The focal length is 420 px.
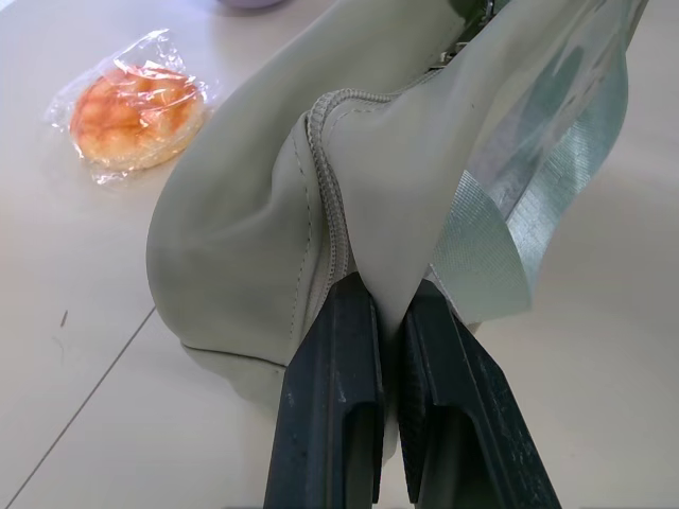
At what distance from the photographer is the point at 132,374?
23.2cm

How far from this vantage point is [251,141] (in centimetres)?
10.3

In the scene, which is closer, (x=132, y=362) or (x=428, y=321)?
(x=428, y=321)

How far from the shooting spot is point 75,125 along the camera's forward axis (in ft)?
1.014

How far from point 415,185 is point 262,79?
0.056m

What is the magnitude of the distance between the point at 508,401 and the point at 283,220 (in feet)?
0.202

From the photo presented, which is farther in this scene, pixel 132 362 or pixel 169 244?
pixel 132 362

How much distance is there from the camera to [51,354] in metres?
0.244

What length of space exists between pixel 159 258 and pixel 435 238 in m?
0.077

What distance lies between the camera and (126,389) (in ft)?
0.746

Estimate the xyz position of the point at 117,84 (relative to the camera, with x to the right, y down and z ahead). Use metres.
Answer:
(-0.164, -0.127, 0.306)

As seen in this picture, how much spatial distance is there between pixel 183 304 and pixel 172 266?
14 mm

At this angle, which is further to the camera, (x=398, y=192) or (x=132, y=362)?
(x=132, y=362)

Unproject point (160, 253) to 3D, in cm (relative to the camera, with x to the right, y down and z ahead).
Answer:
(-4.8, 0.0, 11.3)

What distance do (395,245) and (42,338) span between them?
0.262 m

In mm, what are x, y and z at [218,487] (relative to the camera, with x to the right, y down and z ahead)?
(-58, 111, 199)

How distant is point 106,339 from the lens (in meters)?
0.244

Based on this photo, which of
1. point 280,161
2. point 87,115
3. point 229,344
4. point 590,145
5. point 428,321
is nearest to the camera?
point 428,321

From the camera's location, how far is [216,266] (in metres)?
0.110

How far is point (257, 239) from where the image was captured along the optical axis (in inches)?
4.08

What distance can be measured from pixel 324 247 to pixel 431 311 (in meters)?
0.034

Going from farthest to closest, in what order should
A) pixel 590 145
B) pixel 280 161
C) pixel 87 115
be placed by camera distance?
1. pixel 87 115
2. pixel 590 145
3. pixel 280 161

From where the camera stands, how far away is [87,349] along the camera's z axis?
0.242 m
